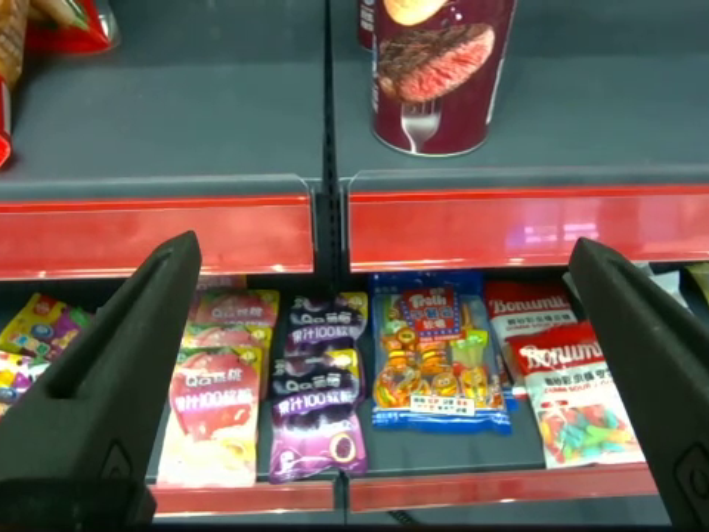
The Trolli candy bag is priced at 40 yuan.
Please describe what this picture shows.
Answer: Two dark gripper fingers extend toward shelves with red front edges, which hold colourful bags of sweets below and a maroon can above.
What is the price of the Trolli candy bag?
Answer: The Trolli candy bag costs 40 yuan.
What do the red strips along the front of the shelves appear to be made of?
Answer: Glossy plastic
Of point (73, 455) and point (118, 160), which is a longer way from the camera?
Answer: Point (118, 160)
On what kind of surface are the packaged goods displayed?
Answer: They are displayed on dark grey store-style shelves.
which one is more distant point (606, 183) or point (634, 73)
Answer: Point (634, 73)
